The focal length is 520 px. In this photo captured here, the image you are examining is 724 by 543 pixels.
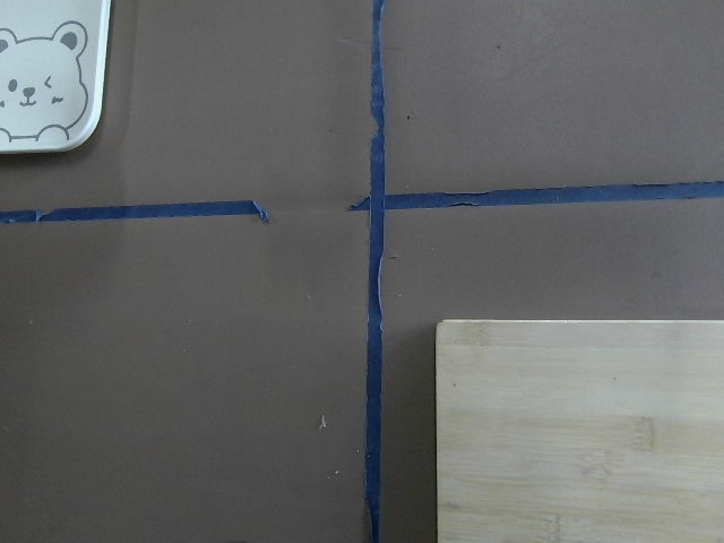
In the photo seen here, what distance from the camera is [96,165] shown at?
0.41 metres

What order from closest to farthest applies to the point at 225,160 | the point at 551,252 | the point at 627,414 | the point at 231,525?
the point at 627,414, the point at 551,252, the point at 231,525, the point at 225,160

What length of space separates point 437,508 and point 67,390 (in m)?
0.28

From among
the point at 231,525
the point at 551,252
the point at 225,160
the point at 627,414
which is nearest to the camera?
the point at 627,414

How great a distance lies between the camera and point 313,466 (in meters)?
0.35

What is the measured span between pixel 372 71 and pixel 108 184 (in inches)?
8.64

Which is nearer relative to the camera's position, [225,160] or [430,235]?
[430,235]

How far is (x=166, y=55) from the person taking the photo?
1.329ft

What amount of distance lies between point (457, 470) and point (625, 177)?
0.682ft

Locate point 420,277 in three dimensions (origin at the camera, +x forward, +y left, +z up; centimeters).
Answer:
(34.6, -3.8, -0.5)

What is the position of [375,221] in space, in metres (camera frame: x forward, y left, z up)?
(0.357, -0.008, 0.033)

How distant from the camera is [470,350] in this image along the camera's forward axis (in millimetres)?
319

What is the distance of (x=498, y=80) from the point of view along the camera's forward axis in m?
0.35

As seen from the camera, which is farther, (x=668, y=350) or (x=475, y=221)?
(x=475, y=221)

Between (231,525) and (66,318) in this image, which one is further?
(66,318)

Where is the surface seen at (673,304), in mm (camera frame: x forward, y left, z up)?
(313, -186, -21)

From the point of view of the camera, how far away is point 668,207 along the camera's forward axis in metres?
0.32

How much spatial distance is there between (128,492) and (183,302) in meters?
0.14

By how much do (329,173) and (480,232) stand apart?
112 millimetres

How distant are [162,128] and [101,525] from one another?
0.29 meters

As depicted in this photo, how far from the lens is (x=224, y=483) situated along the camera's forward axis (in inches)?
14.15

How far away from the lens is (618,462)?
29.8 cm

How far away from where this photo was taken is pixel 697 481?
28.9cm
